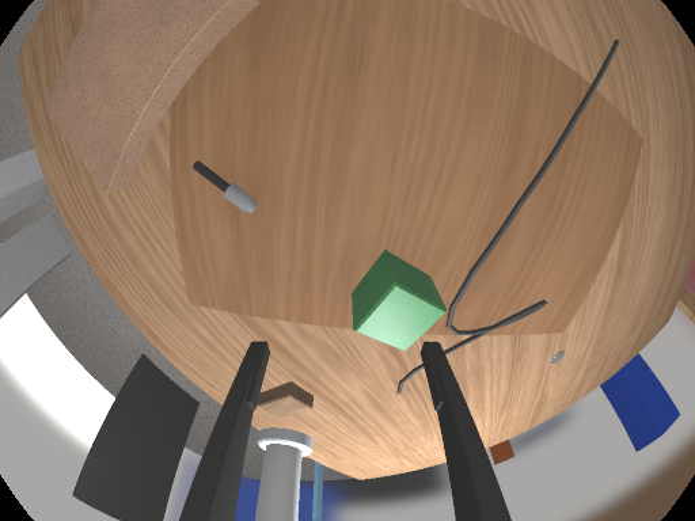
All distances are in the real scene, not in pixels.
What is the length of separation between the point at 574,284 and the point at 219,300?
13.88 inches

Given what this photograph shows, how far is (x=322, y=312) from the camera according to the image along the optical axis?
7.86 inches

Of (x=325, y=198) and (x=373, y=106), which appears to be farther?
(x=325, y=198)

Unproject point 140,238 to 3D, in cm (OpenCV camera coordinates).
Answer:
(-17.8, -1.9, 16.7)

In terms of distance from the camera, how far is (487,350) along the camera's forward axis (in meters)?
0.237

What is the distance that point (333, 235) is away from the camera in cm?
16.8

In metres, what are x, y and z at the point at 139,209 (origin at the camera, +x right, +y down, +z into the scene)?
(-0.169, -0.041, 0.155)

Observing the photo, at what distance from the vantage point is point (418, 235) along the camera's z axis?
168 mm

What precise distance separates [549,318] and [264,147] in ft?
1.036

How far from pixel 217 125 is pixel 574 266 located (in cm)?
32.8

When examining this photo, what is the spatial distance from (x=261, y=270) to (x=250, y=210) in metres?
0.050

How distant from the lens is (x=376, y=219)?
0.162 m

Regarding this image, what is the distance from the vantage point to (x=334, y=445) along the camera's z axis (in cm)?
35.6

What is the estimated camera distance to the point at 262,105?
0.411ft

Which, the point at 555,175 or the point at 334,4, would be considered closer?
the point at 334,4

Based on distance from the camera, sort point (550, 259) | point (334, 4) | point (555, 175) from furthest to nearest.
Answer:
point (550, 259) → point (555, 175) → point (334, 4)

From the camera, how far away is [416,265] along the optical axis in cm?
18.0
